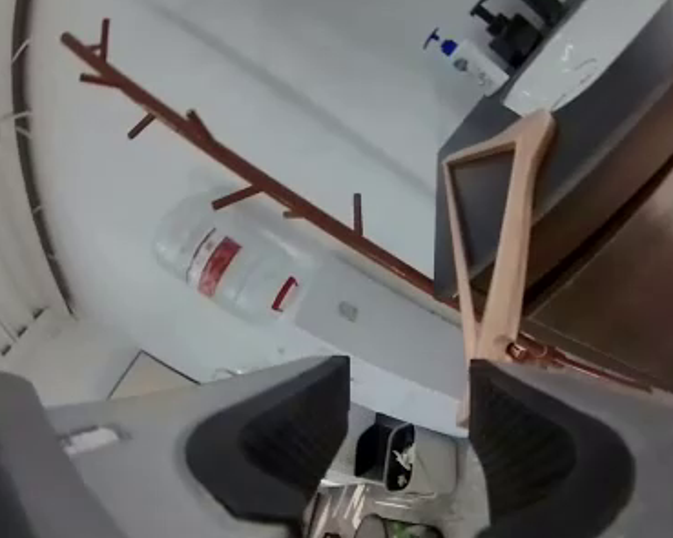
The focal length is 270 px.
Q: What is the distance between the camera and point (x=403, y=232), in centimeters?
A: 76.6 cm
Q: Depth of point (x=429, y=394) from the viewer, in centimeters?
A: 77.2 cm
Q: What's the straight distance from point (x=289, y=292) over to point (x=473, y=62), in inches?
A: 28.5 in
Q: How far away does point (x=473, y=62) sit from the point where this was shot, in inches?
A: 14.4 in
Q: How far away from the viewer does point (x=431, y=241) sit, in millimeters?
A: 757 mm
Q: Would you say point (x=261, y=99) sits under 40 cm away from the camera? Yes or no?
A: no
